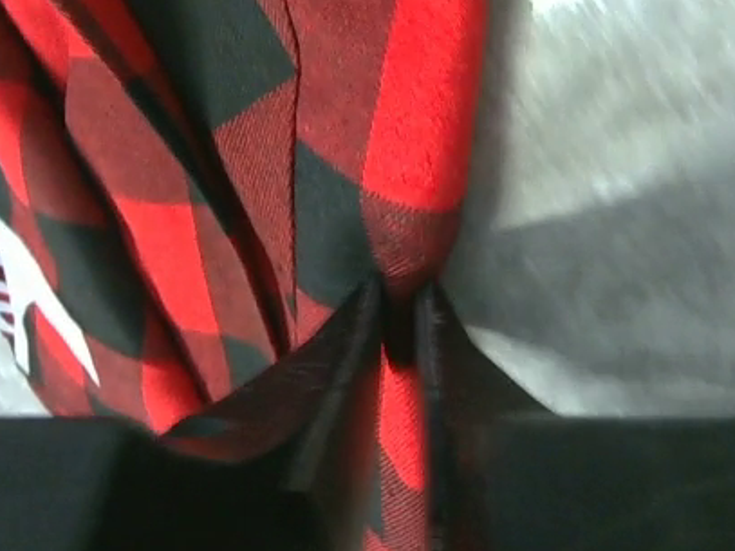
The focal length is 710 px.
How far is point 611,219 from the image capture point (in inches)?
4.39

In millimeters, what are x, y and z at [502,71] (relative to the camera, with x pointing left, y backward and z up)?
(-22, -112, 33)

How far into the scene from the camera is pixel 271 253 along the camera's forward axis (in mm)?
165

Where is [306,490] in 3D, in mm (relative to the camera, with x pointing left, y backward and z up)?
(6, -79, -23)

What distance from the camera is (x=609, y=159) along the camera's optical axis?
10.7 cm

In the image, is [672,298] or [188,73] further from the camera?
[188,73]

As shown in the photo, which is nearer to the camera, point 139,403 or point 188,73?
point 188,73

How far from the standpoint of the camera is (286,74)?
0.134m

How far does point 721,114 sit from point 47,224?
0.600ft

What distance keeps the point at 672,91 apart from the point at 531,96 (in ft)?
0.076

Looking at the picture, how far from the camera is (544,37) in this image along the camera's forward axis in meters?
0.104

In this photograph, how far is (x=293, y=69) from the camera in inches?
5.18

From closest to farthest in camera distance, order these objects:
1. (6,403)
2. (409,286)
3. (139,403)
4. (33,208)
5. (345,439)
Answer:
(345,439), (409,286), (33,208), (139,403), (6,403)

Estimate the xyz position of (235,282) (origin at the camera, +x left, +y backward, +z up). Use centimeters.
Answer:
(3.2, -18.0, -0.1)

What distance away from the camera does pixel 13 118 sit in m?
0.199

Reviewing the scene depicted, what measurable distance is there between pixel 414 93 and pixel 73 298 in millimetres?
150

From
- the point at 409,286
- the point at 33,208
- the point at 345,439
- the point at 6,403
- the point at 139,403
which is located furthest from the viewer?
the point at 6,403

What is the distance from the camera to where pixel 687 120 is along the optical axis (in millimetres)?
95

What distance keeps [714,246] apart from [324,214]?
0.073 m

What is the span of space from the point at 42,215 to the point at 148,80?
0.069 m

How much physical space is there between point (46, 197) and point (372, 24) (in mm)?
130

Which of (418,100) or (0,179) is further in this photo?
(0,179)

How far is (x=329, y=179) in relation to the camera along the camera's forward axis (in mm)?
137
